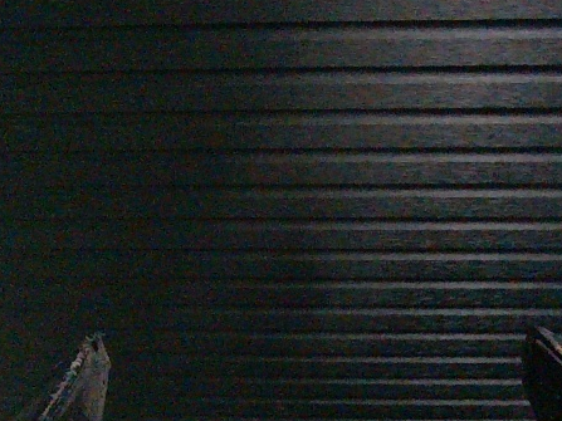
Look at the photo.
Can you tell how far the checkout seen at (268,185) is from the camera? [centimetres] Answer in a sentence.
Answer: From the lens, the checkout seen at (268,185) is about 30.1 cm away.
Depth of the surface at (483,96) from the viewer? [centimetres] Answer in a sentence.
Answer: The distance between the lens and the surface at (483,96) is 28.0 cm.
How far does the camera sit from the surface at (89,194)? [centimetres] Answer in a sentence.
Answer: The surface at (89,194) sits 30.4 cm from the camera.
